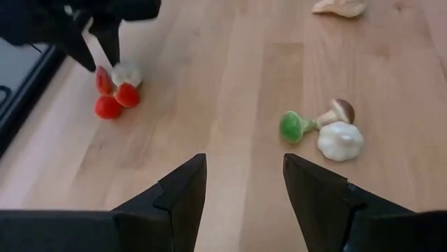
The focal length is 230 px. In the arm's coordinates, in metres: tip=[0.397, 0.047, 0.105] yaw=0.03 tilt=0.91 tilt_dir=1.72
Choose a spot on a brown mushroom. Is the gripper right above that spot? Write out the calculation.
Brown mushroom: at (339, 110)
Going straight down, the gripper lands at: (255, 213)
Gap right in the image ≈ 0.084 m
Gap up in the image ≈ 0.082 m
Image right, in the arm's axes = (cos(yaw), sin(yaw)) = (cos(0.03), sin(0.03)) = (1.000, 0.030)
Image up, in the arm's axes = (-sin(yaw), cos(yaw)) = (-0.030, 1.000)
Move = gap right × image right + gap up × image up = 0.084 × (1.000, 0.030) + 0.082 × (-0.030, 1.000) = (0.082, 0.085) m
New position = tip + move = (0.397, 0.047) + (0.082, 0.085) = (0.479, 0.132) m
Length of the move = √(0.082² + 0.085²) = 0.118 m
Lined up (within 0.02 m)? 0.118 ≥ 0.02, so no
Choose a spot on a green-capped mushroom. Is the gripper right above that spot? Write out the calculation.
Green-capped mushroom: at (297, 125)
Going straight down, the gripper lands at: (255, 213)
Gap right in the image ≈ 0.045 m
Gap up in the image ≈ 0.070 m
Image right, in the arm's axes = (cos(yaw), sin(yaw)) = (cos(0.03), sin(0.03)) = (1.000, 0.030)
Image up, in the arm's axes = (-sin(yaw), cos(yaw)) = (-0.030, 1.000)
Move = gap right × image right + gap up × image up = 0.045 × (1.000, 0.030) + 0.070 × (-0.030, 1.000) = (0.043, 0.071) m
New position = tip + move = (0.397, 0.047) + (0.043, 0.071) = (0.440, 0.118) m
Length of the move = √(0.043² + 0.071²) = 0.083 m
Lined up (within 0.02 m)? 0.083 ≥ 0.02, so no
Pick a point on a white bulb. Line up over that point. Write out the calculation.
White bulb: at (340, 140)
Going straight down, the gripper lands at: (255, 213)
Gap right in the image ≈ 0.078 m
Gap up in the image ≈ 0.051 m
Image right, in the arm's axes = (cos(yaw), sin(yaw)) = (cos(0.03), sin(0.03)) = (1.000, 0.030)
Image up, in the arm's axes = (-sin(yaw), cos(yaw)) = (-0.030, 1.000)
Move = gap right × image right + gap up × image up = 0.078 × (1.000, 0.030) + 0.051 × (-0.030, 1.000) = (0.076, 0.053) m
New position = tip + move = (0.397, 0.047) + (0.076, 0.053) = (0.473, 0.100) m
Length of the move = √(0.076² + 0.053²) = 0.093 m
Lined up already (within 0.02 m)? 0.093 ≥ 0.02, so no
